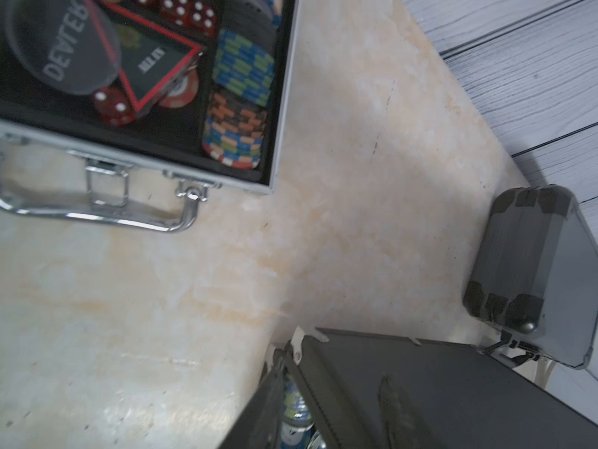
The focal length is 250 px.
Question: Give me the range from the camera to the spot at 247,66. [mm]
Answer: 175 millimeters

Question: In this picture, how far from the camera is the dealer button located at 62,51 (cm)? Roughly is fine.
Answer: 15 centimeters

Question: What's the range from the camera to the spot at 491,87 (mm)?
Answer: 328 millimeters

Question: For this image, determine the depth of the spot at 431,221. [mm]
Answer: 331 millimeters

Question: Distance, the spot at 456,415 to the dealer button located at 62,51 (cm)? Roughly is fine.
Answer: 32 centimeters

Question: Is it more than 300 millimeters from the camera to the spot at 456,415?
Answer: No

